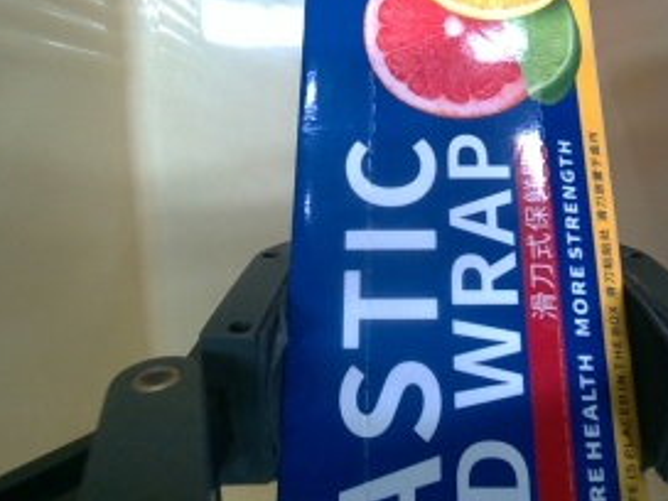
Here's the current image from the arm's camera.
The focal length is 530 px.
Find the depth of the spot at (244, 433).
I'd estimate 7.6 cm.
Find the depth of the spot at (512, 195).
I'd estimate 8.2 cm.
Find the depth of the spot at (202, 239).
I'd estimate 22.7 cm.
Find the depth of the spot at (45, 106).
I'd estimate 15.3 cm.
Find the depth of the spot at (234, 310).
I'd estimate 7.9 cm.
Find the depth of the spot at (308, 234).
I'd estimate 8.5 cm.
